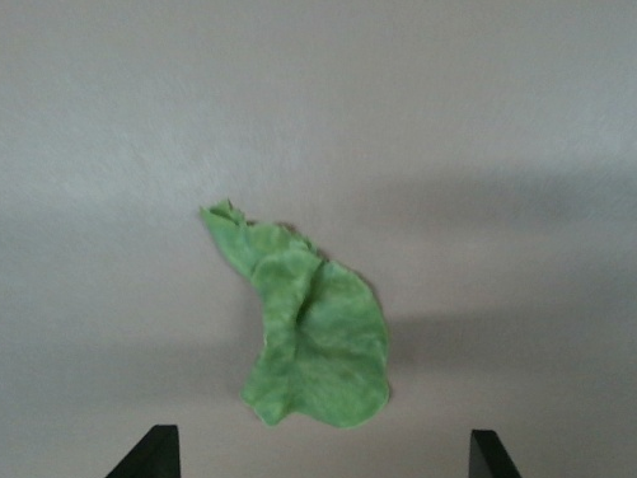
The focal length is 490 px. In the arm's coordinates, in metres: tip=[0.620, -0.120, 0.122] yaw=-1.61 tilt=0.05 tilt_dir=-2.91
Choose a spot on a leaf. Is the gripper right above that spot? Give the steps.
Leaf: pixel (314, 333)
Going straight down, the gripper lands at: (335, 352)
Error right in the picture ≈ -0.011 m
Error up in the picture ≈ 0.011 m
Picture right, in the arm's axes = (cos(yaw), sin(yaw)) = (cos(-1.61), sin(-1.61)) = (-0.039, -0.999)
Picture up, in the arm's axes = (-sin(yaw), cos(yaw)) = (0.999, -0.039)
Move = error right * picture right + error up * picture up = -0.011 * (-0.039, -0.999) + 0.011 * (0.999, -0.039) = (0.011, 0.011) m
Goal = tip + move = (0.620, -0.120) + (0.011, 0.011) = (0.631, -0.109) m
Length of the move = sqrt(0.011^2 + 0.011^2) = 0.016 m
Lined up (within 0.02 m)? 0.016 < 0.02, so yes
